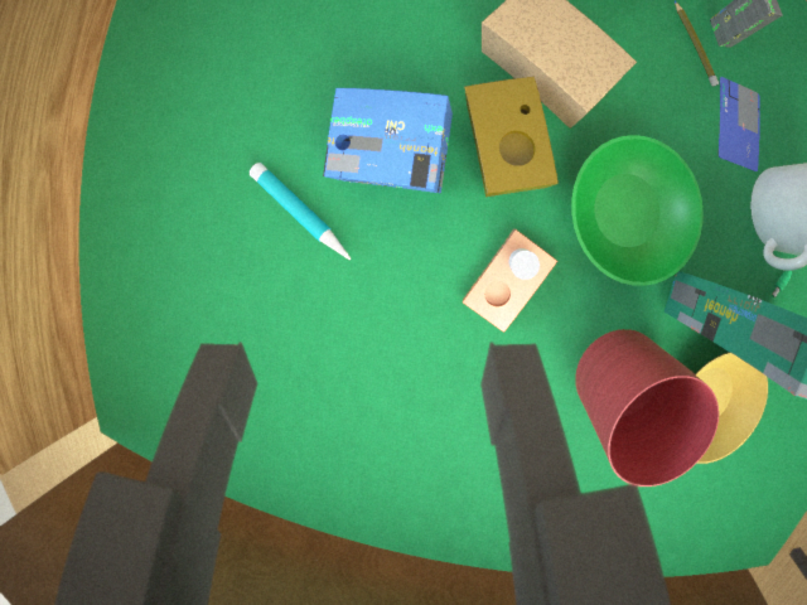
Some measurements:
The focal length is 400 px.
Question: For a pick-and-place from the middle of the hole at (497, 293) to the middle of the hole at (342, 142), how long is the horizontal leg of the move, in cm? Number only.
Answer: 17.2

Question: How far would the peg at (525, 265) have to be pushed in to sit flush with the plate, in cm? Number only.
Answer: 2.3

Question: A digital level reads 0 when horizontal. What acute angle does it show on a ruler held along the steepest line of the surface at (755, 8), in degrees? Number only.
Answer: 90

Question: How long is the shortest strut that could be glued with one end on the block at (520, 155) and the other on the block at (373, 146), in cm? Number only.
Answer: 1.4

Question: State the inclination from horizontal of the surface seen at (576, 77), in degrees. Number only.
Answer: 0

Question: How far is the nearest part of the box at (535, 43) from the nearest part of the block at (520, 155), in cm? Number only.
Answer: 0.5

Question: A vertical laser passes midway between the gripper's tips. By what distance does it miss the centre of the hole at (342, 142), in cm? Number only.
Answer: 12.2

